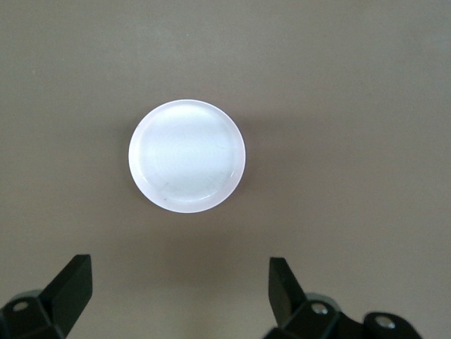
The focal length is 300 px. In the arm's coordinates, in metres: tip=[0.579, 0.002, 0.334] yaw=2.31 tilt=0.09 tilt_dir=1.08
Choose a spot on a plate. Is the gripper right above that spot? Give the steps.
Plate: pixel (187, 153)
Spot straight below the gripper: (187, 148)
Gap right in the picture ~ 0.000 m
Gap up in the picture ~ -0.007 m
Picture right, in the arm's axes = (cos(yaw), sin(yaw)) = (cos(2.31), sin(2.31)) = (-0.674, 0.739)
Picture up, in the arm's axes = (-sin(yaw), cos(yaw)) = (-0.739, -0.674)
Move = gap right * picture right + gap up * picture up = 0.000 * (-0.674, 0.739) + (-0.007) * (-0.739, -0.674) = (0.005, 0.005) m
New position = tip + move = (0.579, 0.002) + (0.005, 0.005) = (0.584, 0.007) m
Distance to move = sqrt(0.005**2 + 0.005**2) = 0.007 m
Lined up (within 0.02 m)? 0.007 < 0.02, so yes
